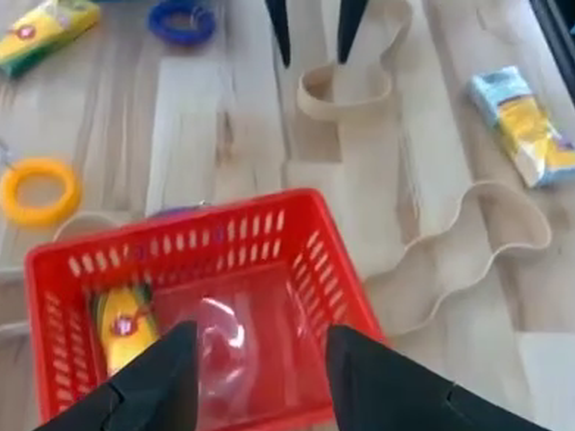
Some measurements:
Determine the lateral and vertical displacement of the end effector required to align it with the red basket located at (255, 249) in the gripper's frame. right 0.011 metres, down 0.028 metres
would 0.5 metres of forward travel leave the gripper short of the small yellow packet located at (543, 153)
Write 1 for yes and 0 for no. 0
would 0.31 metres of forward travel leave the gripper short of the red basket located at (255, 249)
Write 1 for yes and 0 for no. 0
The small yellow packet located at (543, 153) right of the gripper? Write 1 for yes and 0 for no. 1
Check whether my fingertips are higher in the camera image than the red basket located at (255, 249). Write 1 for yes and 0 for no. 0
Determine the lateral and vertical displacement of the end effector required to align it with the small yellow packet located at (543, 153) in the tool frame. right 0.202 metres, up 0.021 metres
